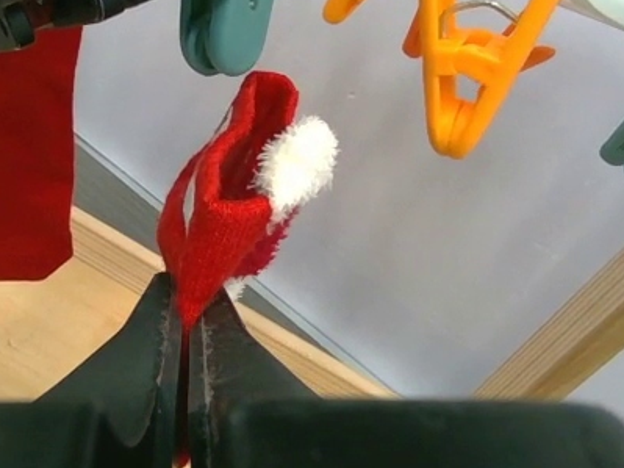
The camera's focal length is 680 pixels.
Input: Which lies at a shorter distance from the camera: the point at (493, 298) or the point at (204, 0)? Answer in a sentence.
Output: Looking at the point at (493, 298) and the point at (204, 0), the camera sits closer to the point at (204, 0).
Input: What is the direct line distance between the point at (188, 263) and the point at (236, 121) (m)? Answer in a sentence.
Output: A straight line from the point at (188, 263) to the point at (236, 121) would be 0.032 meters long.
Input: Of the point at (105, 393) and the point at (236, 121), which sits deeper in the scene? Answer in a sentence.
Output: Given the point at (105, 393) and the point at (236, 121), the farther one from the lens is the point at (236, 121).
Input: What's the camera's distance to the point at (568, 119) (m)? Answer in a sentence.
Output: The range from the camera to the point at (568, 119) is 0.523 meters.
Input: What's the distance from my viewpoint to the point at (129, 335) (m)? Answer in a sentence.
Output: The estimated depth of the point at (129, 335) from the camera is 0.104 meters.
Input: Depth estimate for the point at (188, 263), please. (in m) Answer in a sentence.
Output: The depth of the point at (188, 263) is 0.113 meters.
